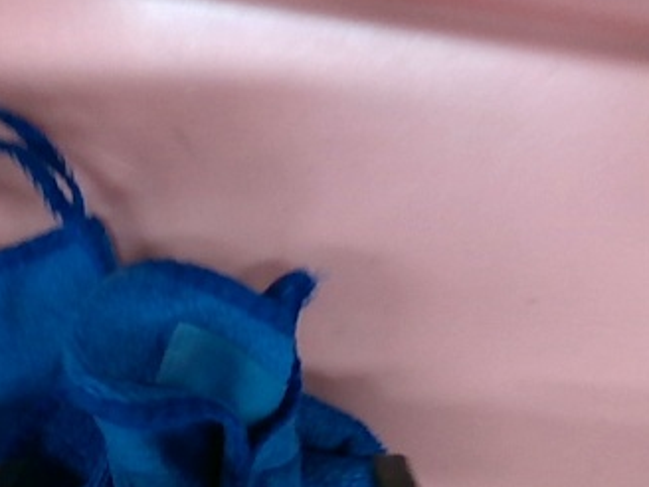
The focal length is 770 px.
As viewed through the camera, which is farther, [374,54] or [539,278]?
[539,278]

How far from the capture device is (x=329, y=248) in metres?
0.204

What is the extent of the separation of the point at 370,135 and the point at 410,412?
79 millimetres

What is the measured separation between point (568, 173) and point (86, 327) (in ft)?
0.424

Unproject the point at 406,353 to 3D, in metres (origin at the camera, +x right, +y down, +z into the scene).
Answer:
(0.022, 0.030, 0.215)

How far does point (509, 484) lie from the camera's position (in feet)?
0.754

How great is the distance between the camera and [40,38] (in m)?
0.181

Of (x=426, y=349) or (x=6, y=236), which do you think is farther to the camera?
(x=426, y=349)

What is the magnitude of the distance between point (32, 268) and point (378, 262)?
0.295 feet

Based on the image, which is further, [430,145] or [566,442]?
[566,442]

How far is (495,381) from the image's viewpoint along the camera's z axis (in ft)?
0.723

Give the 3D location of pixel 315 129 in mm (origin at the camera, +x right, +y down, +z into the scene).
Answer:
(-2, -29, 196)

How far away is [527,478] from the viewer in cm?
23.0

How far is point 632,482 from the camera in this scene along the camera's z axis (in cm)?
23.4

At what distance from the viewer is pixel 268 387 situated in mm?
166

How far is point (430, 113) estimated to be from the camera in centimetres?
19.8

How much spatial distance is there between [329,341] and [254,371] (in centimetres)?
5.0

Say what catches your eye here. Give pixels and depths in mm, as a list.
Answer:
- pink bin [505,244]: 210 mm
- wad [169,383]: 157 mm
